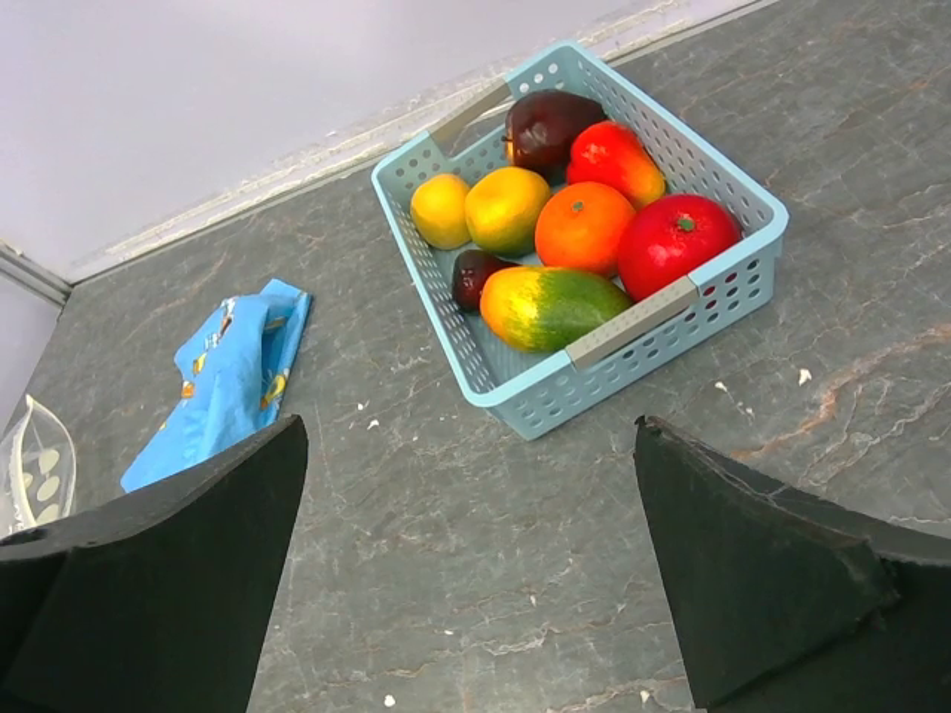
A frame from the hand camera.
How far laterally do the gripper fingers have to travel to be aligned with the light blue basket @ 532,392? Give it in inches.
1.5 inches to the right
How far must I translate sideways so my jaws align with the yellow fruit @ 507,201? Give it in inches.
1.1 inches to the right
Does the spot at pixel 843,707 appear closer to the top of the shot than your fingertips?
no
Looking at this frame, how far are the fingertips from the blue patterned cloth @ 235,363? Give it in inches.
16.8 inches
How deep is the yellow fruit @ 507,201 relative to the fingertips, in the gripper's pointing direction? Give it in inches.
12.0 inches
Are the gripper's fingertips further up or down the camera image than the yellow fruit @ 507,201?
down
